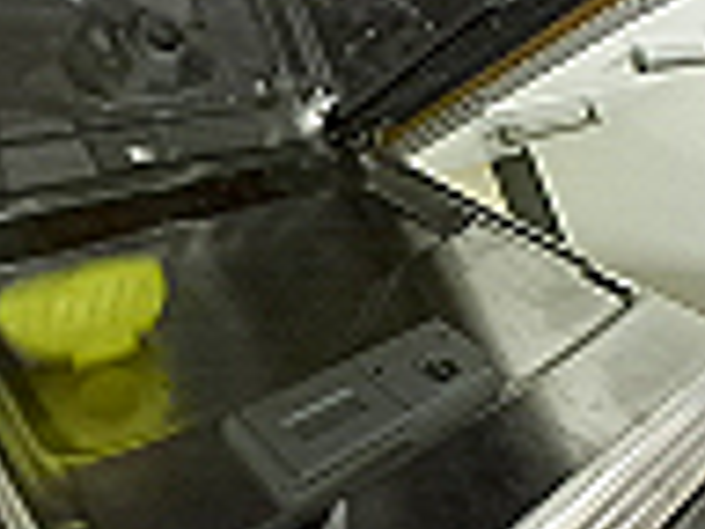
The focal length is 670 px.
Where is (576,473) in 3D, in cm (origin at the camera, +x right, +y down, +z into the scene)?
(15.0, 14.0, 43.3)

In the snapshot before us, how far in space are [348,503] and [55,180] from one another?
1.854ft

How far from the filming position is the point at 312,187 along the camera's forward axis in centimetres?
85.4

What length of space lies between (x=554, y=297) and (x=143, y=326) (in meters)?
0.365

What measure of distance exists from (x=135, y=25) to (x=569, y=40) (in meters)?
0.555

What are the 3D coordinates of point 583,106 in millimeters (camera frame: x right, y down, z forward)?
(357, -244, 989)

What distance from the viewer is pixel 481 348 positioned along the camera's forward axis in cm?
52.6

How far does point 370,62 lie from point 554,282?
0.430m

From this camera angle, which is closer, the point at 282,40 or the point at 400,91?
the point at 400,91

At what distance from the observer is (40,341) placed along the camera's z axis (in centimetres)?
53.1

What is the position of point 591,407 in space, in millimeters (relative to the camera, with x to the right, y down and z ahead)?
(180, 108, 487)

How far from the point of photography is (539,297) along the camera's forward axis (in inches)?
24.75

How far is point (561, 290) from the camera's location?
63.4 cm

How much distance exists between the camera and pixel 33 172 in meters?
0.792

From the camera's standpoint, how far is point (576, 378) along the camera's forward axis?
514 millimetres

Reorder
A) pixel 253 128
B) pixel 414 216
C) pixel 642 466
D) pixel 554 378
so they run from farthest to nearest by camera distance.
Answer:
pixel 253 128
pixel 414 216
pixel 554 378
pixel 642 466

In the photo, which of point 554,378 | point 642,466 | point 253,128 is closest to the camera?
point 642,466

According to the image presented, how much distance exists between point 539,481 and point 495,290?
248 millimetres

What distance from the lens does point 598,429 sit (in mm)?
468

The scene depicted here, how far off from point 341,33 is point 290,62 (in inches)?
3.53

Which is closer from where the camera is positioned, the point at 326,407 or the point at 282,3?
the point at 326,407

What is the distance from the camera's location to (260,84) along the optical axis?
0.961 metres
